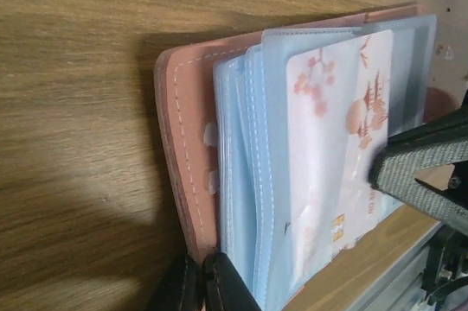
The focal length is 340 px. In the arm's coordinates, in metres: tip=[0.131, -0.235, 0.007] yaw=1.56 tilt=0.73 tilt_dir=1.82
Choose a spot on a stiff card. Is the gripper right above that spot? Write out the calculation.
Stiff card: at (337, 132)
Going straight down, the gripper lands at: (189, 268)
Offset right in the image ≈ 0.058 m
Offset up in the image ≈ 0.033 m
Image right, in the arm's axes = (cos(yaw), sin(yaw)) = (cos(1.56), sin(1.56)) = (0.011, 1.000)
Image up, in the arm's axes = (-sin(yaw), cos(yaw)) = (-1.000, 0.011)
Move = offset right × image right + offset up × image up = 0.058 × (0.011, 1.000) + 0.033 × (-1.000, 0.011) = (-0.032, 0.058) m
Target = tip + move = (0.131, -0.235) + (-0.032, 0.058) = (0.099, -0.177) m
Distance to move = √((-0.032)² + 0.058²) = 0.066 m
Lined up (within 0.02 m)? 0.066 ≥ 0.02, so no
